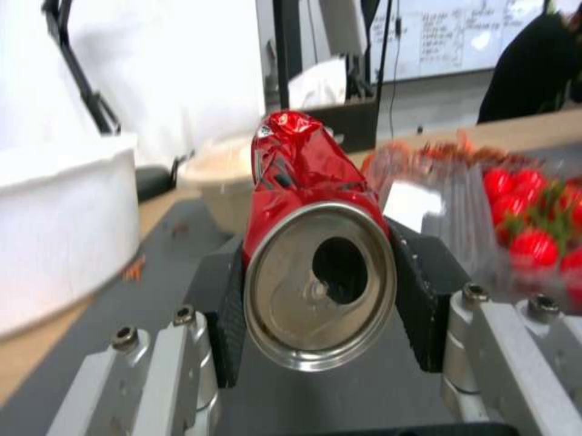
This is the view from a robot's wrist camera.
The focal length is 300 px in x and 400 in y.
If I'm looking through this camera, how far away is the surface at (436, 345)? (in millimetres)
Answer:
roughly 82 mm
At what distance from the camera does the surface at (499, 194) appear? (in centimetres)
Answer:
roughly 29.3 cm
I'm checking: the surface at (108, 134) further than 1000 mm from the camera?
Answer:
no
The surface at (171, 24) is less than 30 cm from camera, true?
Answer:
no
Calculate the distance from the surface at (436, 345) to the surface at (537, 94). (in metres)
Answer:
roughly 1.931 m
